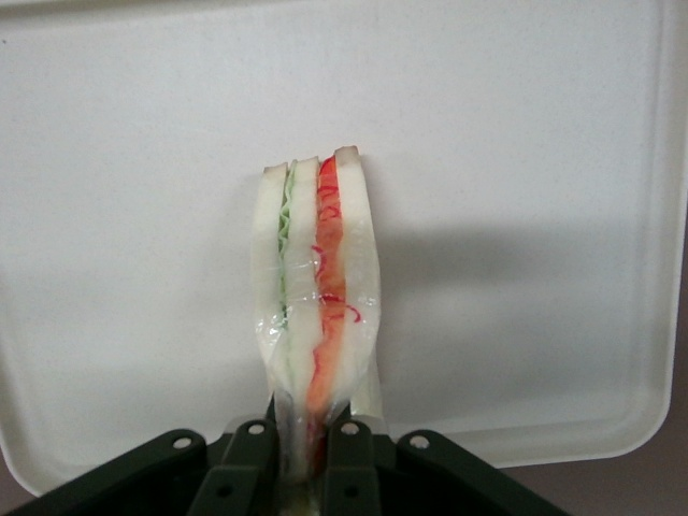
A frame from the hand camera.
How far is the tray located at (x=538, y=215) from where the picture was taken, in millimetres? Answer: 218 mm.
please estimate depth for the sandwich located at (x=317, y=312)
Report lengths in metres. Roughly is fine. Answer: 0.14 m.
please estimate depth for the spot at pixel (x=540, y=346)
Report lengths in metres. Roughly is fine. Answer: 0.23 m.
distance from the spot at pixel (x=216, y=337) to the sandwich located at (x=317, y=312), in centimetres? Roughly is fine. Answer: 11 cm.
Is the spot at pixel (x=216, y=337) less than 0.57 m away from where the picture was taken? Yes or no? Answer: Yes.
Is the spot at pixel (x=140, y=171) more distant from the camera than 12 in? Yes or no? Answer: No.
